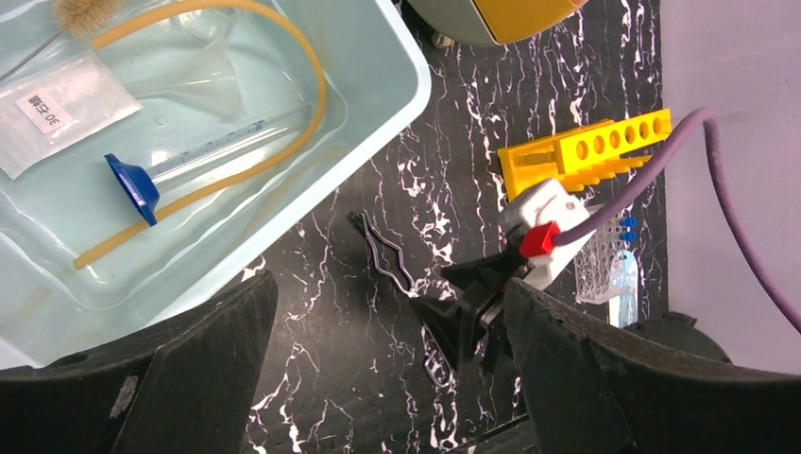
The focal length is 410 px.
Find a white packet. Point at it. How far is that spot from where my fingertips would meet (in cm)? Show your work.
Where the fingertips would meet: at (386, 279), depth ≈ 14.9 cm
White packet: at (62, 103), depth ≈ 28.5 cm
Forward = object depth − fingertip depth = 28.5 − 14.9 = 13.6 cm
Right of the fingertips ≈ -23.1 cm
Down from the fingertips ≈ -10.8 cm
Total distance = √(forward² + right² + down²) = √(13.6² + (-23.1)² + (-10.8)²) = 28.9 cm
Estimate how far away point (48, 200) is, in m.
0.293
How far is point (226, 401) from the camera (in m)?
0.105
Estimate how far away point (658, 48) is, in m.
0.692
